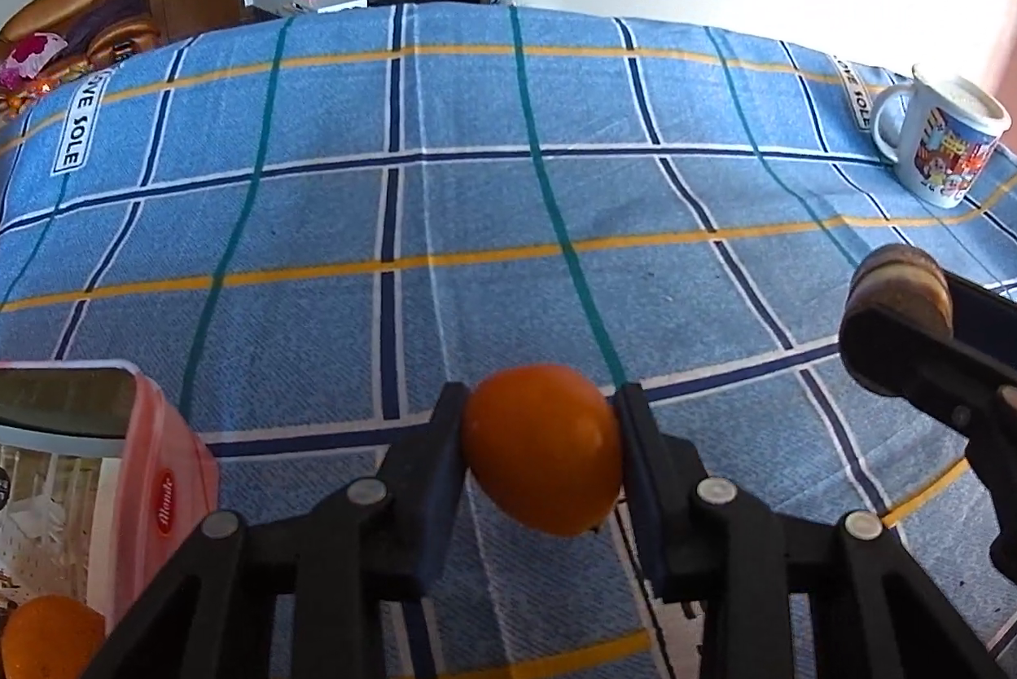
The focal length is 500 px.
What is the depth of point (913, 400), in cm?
8.7
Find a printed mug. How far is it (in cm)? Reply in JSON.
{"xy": [952, 127], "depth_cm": 27.0}
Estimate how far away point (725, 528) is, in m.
0.067
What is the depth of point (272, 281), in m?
0.186
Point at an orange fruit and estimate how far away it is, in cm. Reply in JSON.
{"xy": [540, 433], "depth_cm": 9.6}
